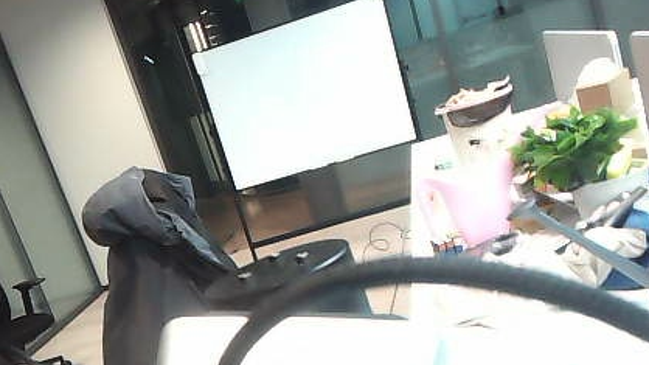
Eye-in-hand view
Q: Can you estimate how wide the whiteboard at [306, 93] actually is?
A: Approximately 1.18 m.
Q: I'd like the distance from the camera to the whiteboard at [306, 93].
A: Approximately 4.37 m.
